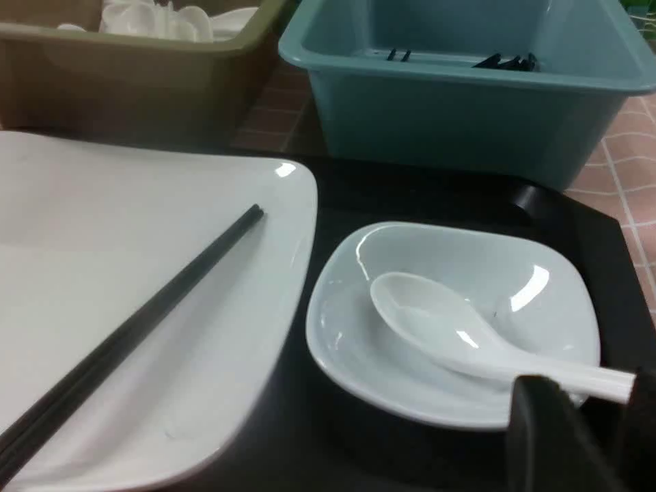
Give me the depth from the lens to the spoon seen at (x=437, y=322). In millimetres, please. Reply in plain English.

Measured from the camera, the spoon seen at (x=437, y=322) is 305 millimetres away.

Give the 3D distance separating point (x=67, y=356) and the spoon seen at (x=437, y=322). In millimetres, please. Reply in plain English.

The distance separating point (x=67, y=356) and the spoon seen at (x=437, y=322) is roughly 177 millimetres.

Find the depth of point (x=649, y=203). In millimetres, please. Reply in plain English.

The distance between the lens and point (x=649, y=203) is 421 millimetres.

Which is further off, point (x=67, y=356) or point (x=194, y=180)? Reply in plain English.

Checking point (x=67, y=356) against point (x=194, y=180), the farther from the camera turns out to be point (x=194, y=180).

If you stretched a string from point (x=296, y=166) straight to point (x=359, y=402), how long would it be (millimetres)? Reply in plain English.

Point (x=359, y=402) lies at a distance from point (x=296, y=166) of about 162 millimetres.

